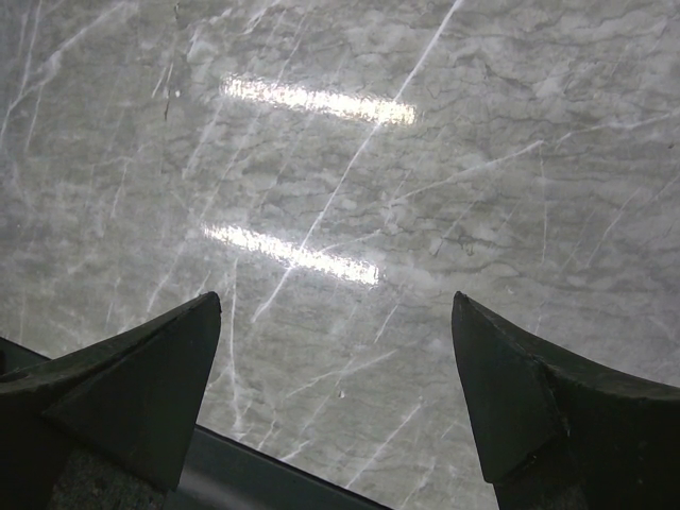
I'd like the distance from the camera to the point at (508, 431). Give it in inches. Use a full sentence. The point at (508, 431) has a depth from the camera of 3.7 inches.
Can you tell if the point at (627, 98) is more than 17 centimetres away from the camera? yes
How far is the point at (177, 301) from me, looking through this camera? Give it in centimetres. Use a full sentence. Looking through the camera, the point at (177, 301) is about 32.9 centimetres away.
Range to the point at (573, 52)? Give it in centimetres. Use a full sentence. The point at (573, 52) lies at roughly 22.1 centimetres from the camera.
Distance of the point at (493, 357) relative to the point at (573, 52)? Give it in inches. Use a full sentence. Measured point to point, the point at (573, 52) and the point at (493, 357) are 7.7 inches apart.
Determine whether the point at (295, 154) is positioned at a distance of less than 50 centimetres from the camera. yes
